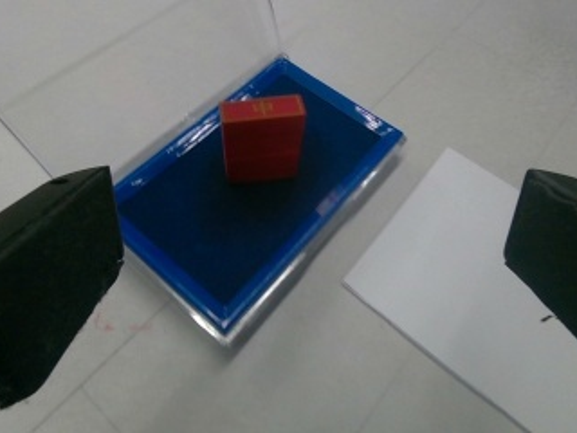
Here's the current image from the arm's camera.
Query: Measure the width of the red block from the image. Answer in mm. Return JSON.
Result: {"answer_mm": 33}
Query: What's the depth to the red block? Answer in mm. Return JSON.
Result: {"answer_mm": 159}
